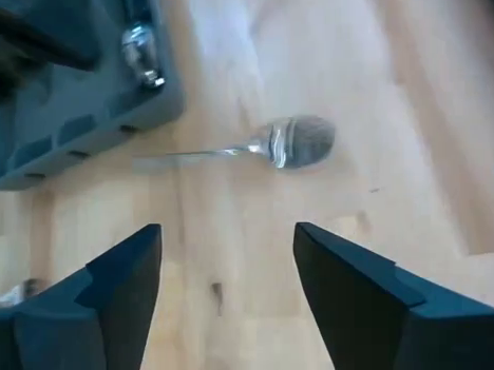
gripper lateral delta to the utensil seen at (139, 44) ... 7 cm left
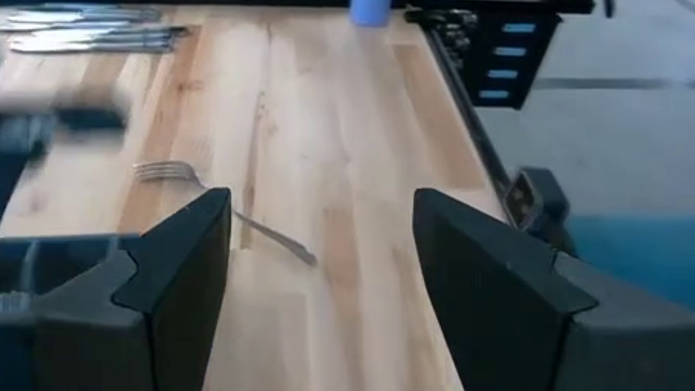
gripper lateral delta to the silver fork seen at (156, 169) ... 13 cm left
